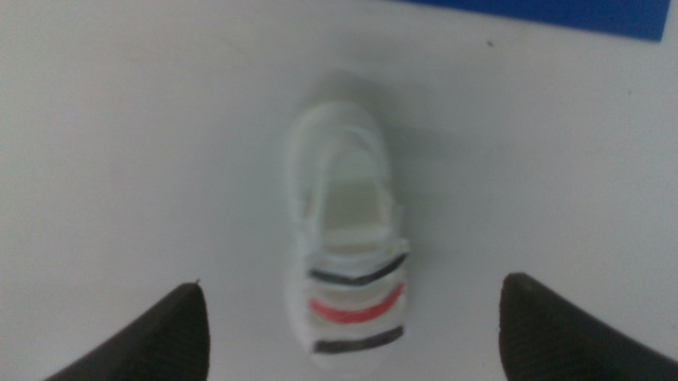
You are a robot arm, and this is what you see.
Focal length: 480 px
Please report the distance between the lens and the shoe at (344, 249).
=> Around 207 millimetres.
How far left or right of the fingertips is the shoe at (344, 249)?
=> Left: 2 millimetres.
